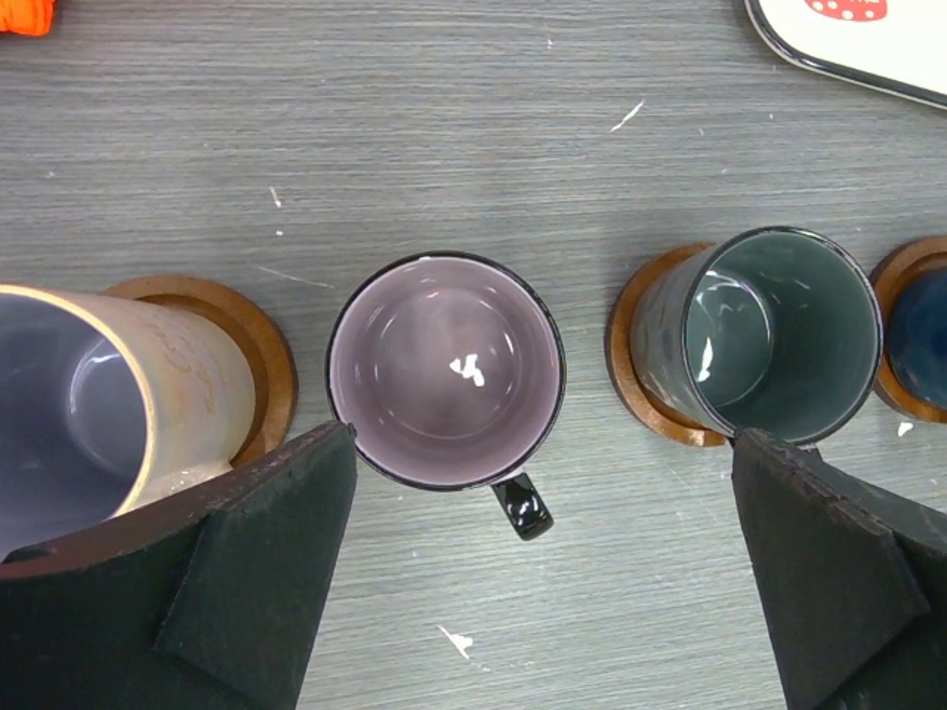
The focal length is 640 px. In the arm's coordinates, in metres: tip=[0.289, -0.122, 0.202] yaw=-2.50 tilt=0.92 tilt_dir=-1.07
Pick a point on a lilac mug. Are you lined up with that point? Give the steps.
Lilac mug: at (446, 361)
Where the gripper would land if lowered straight down: (484, 405)
Offset right in the picture ≈ -0.019 m
Offset up in the picture ≈ 0.022 m
Picture right, in the arm's axes = (cos(yaw), sin(yaw)) = (cos(-2.50), sin(-2.50)) = (-0.801, -0.598)
Picture up, in the arm's axes = (-sin(yaw), cos(yaw)) = (0.598, -0.801)
Move = offset right × picture right + offset up × picture up = -0.019 × (-0.801, -0.598) + 0.022 × (0.598, -0.801) = (0.028, -0.006) m
New position = tip + move = (0.289, -0.122) + (0.028, -0.006) = (0.317, -0.128) m
Length of the move = √(0.028² + (-0.006)²) = 0.029 m
Lined up (within 0.02 m)? 0.029 ≥ 0.02, so no
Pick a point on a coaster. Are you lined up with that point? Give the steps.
Coaster: at (190, 295)
Where the gripper would land if lowered straight down: (484, 405)
Offset right in the picture ≈ -0.138 m
Offset up in the picture ≈ 0.053 m
Picture right, in the arm's axes = (cos(yaw), sin(yaw)) = (cos(-2.50), sin(-2.50)) = (-0.801, -0.598)
Picture up, in the arm's axes = (-sin(yaw), cos(yaw)) = (0.598, -0.801)
Move = offset right × picture right + offset up × picture up = -0.138 × (-0.801, -0.598) + 0.053 × (0.598, -0.801) = (0.142, 0.040) m
New position = tip + move = (0.289, -0.122) + (0.142, 0.040) = (0.431, -0.082) m
Length of the move = √(0.142² + 0.040²) = 0.148 m
Lined up (within 0.02 m)? 0.148 ≥ 0.02, so no
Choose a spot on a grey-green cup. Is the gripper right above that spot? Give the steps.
Grey-green cup: at (755, 324)
Where the gripper would land if lowered straight down: (484, 405)
Offset right in the picture ≈ 0.145 m
Offset up in the picture ≈ 0.042 m
Picture right, in the arm's axes = (cos(yaw), sin(yaw)) = (cos(-2.50), sin(-2.50)) = (-0.801, -0.598)
Picture up, in the arm's axes = (-sin(yaw), cos(yaw)) = (0.598, -0.801)
Move = offset right × picture right + offset up × picture up = 0.145 × (-0.801, -0.598) + 0.042 × (0.598, -0.801) = (-0.091, -0.120) m
New position = tip + move = (0.289, -0.122) + (-0.091, -0.120) = (0.198, -0.242) m
Length of the move = √((-0.091)² + (-0.120)²) = 0.151 m
Lined up (within 0.02 m)? 0.151 ≥ 0.02, so no
